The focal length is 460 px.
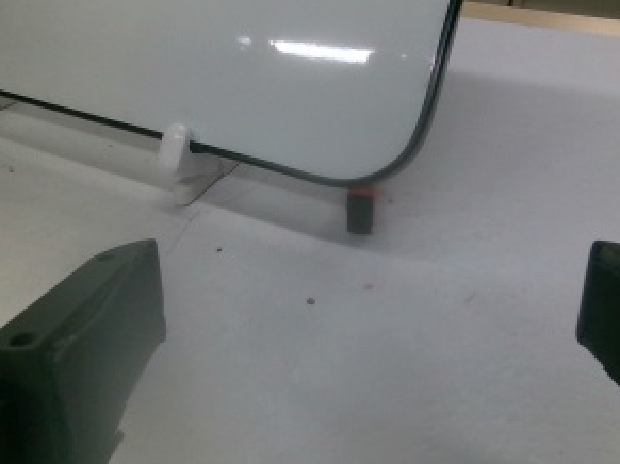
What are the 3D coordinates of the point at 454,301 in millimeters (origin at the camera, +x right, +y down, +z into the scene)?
(51, 24, 161)

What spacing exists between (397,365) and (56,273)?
134 mm

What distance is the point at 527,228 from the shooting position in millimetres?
183

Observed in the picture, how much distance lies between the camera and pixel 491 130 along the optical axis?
230 mm

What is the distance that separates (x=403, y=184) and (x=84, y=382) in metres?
0.165

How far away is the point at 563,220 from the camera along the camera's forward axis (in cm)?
18.5

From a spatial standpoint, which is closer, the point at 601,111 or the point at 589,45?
the point at 601,111

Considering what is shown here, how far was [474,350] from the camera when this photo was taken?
0.482 ft

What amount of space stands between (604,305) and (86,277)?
9.1cm

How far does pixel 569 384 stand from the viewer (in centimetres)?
13.6

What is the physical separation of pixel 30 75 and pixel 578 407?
271 mm

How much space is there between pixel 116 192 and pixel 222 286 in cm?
8.2

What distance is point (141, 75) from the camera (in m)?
0.203

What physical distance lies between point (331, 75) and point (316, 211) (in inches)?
2.24

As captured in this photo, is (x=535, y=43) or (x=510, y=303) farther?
(x=535, y=43)

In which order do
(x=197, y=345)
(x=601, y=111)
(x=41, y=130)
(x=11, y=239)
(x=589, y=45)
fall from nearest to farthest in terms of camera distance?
(x=197, y=345)
(x=11, y=239)
(x=601, y=111)
(x=41, y=130)
(x=589, y=45)

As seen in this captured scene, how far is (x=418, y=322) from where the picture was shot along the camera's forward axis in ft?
0.511

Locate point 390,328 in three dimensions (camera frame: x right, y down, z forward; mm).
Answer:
(27, 33, 155)

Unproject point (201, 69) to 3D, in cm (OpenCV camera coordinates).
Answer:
(-4.4, -6.7, 19.1)

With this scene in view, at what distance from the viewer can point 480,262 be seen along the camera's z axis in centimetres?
17.2

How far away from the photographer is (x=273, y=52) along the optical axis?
0.585 feet

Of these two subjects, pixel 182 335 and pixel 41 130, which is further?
pixel 41 130

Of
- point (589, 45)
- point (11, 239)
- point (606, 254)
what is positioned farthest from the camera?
point (589, 45)
